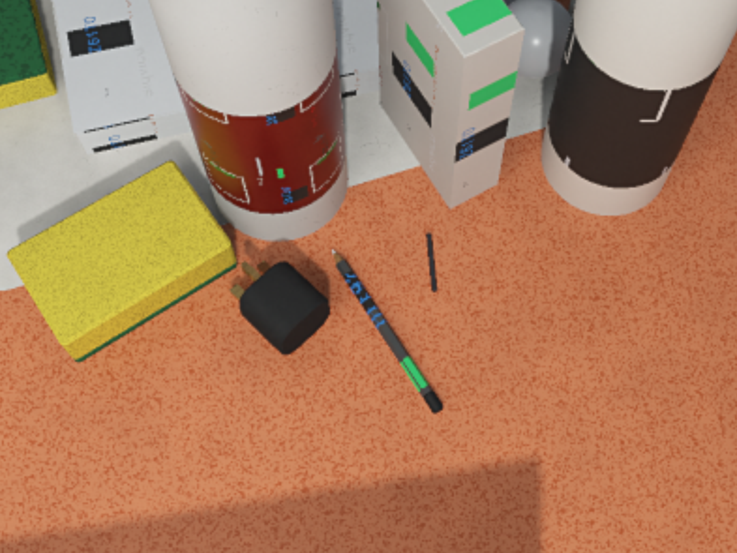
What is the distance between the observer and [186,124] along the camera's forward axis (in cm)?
73.0

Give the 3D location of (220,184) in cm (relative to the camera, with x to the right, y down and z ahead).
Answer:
(-8.7, -5.5, 65.7)

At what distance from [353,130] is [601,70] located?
215 mm

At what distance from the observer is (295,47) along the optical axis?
522mm

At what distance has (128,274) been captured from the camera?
662 mm

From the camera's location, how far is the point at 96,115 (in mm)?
714

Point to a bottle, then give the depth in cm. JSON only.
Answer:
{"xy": [657, 8], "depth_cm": 50.2}

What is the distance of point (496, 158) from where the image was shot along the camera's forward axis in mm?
679

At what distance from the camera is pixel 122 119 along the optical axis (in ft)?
2.337

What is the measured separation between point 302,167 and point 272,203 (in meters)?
0.040

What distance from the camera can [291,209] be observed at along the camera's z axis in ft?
2.187

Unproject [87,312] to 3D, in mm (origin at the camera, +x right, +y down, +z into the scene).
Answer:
(-161, 19, 654)

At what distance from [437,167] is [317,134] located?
0.362ft

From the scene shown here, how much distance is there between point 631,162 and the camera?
63.8 cm

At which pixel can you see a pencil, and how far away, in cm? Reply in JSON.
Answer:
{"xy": [389, 334], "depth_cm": 67.2}
